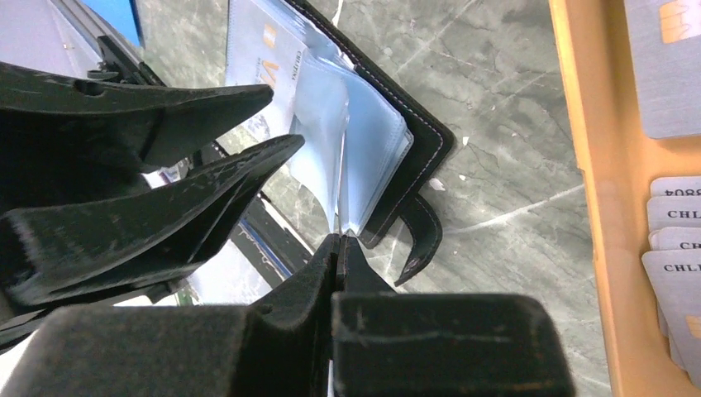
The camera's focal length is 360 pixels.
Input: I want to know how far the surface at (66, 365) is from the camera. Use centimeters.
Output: The camera is 3.0 cm from the surface at (66, 365).
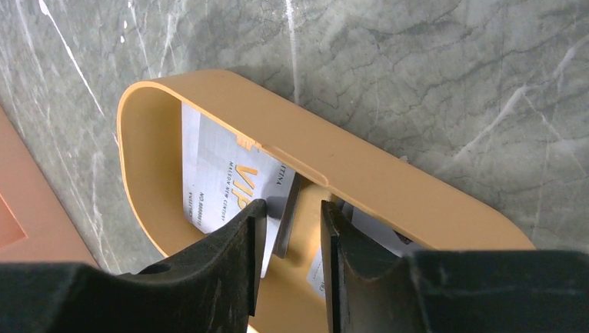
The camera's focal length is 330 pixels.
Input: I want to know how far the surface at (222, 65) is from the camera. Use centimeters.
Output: The camera is 16.5 cm from the surface at (222, 65).
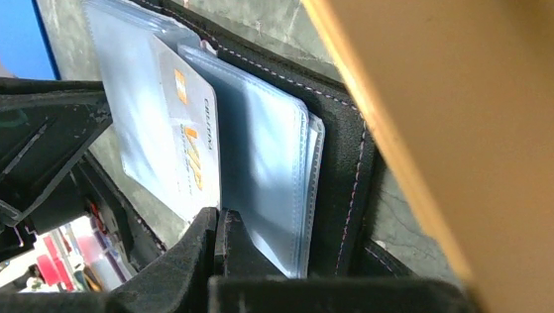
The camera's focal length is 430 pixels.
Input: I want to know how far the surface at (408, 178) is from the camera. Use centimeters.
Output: The camera is 4.0 cm from the surface at (408, 178).
